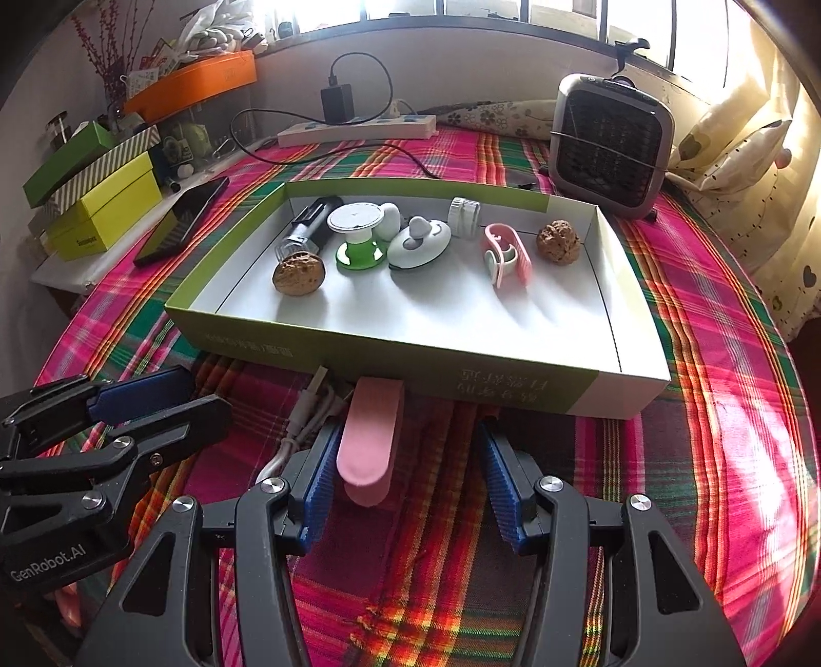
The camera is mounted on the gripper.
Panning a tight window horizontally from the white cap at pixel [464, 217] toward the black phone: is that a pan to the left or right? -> left
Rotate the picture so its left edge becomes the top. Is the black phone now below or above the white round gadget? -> above
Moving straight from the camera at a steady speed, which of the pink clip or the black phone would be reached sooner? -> the pink clip
